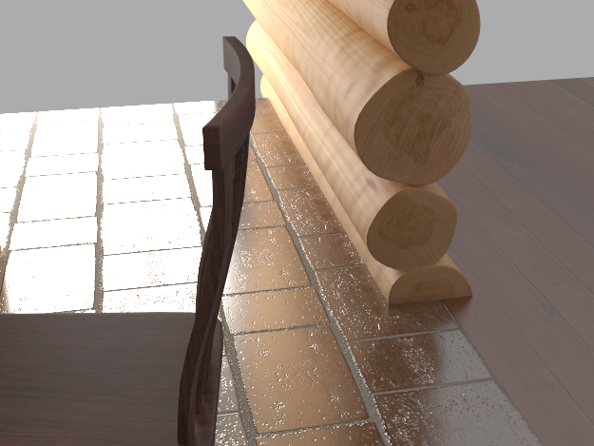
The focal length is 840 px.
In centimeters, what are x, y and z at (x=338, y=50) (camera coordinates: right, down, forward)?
(16, -64, 317)

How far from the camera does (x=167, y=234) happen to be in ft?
11.9

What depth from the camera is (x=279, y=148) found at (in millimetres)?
4572

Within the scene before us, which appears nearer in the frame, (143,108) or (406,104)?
(406,104)

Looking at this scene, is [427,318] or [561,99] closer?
[427,318]

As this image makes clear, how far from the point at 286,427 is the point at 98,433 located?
1.38 m

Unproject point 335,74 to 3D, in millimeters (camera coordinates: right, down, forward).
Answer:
(139, -540, 3091)

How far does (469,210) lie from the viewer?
3.84 meters

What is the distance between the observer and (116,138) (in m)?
4.73

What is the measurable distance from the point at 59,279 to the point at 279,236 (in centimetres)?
93

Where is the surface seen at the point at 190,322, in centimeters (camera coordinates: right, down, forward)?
(-18, 17, 140)

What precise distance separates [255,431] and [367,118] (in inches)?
41.8

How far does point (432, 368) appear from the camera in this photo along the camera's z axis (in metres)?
2.74

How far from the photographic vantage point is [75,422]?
3.83 feet

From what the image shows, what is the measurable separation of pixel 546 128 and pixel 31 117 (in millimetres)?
3023

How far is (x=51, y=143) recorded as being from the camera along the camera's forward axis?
15.3ft

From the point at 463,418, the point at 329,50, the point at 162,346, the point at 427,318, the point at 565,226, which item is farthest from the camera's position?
the point at 565,226

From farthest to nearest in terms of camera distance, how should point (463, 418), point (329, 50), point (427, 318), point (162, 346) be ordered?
point (329, 50)
point (427, 318)
point (463, 418)
point (162, 346)

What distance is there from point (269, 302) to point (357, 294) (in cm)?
34

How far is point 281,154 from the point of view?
449 centimetres

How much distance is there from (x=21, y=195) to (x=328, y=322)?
1818 millimetres

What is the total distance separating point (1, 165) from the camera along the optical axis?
14.3ft

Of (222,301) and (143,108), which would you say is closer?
(222,301)
